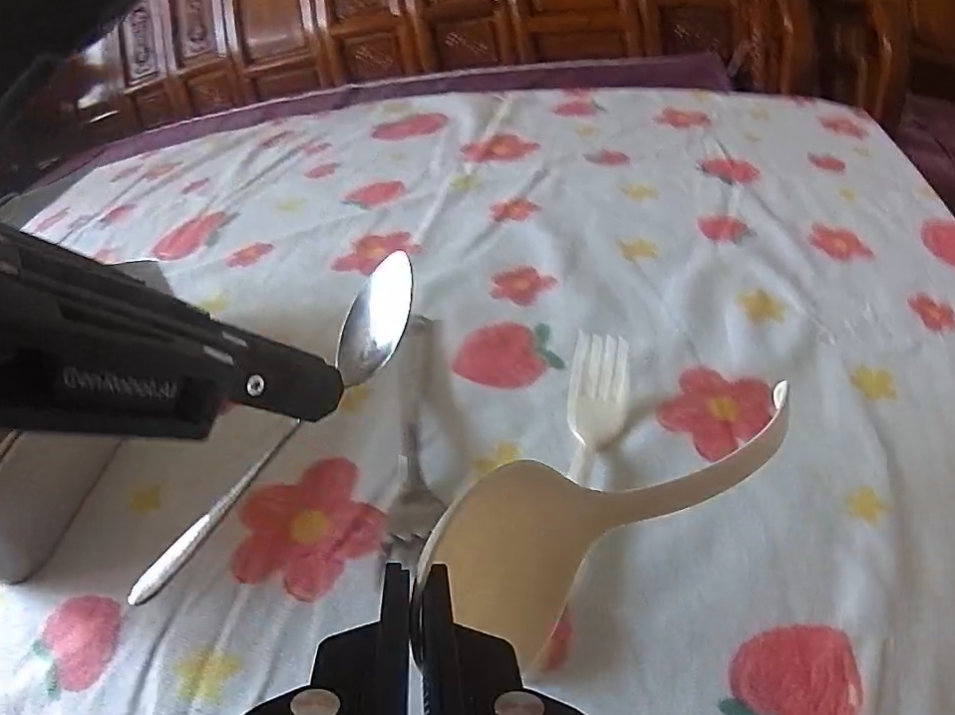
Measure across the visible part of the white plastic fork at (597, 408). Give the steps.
Real size ≈ 2.7 cm
Endpoints: (568, 408), (628, 408)
Size in the image = 628 − 568 = 60 px
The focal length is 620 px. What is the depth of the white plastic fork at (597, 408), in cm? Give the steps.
Depth = focal length × real size ÷ size in the image = 620 × 2.7 ÷ 60 = 27.9 cm
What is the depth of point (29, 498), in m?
0.26
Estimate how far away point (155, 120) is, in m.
1.48
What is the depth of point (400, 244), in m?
0.39
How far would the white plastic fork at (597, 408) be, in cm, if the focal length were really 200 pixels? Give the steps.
Depth = focal length × real size ÷ size in the image = 200 × 2.7 ÷ 60 = 9.0 cm
